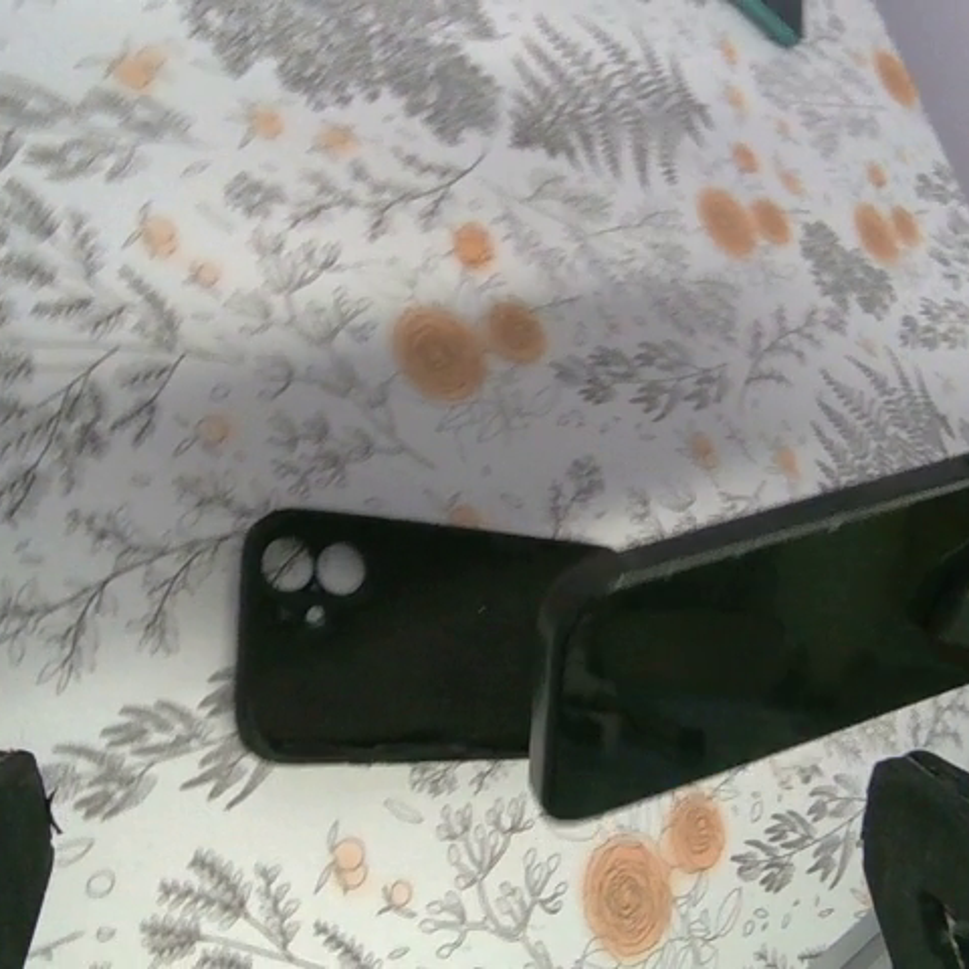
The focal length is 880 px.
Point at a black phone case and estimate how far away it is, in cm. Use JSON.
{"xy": [386, 677], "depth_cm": 27.4}
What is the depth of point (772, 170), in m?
0.495
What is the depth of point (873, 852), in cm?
9.3
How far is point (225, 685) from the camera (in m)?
0.250
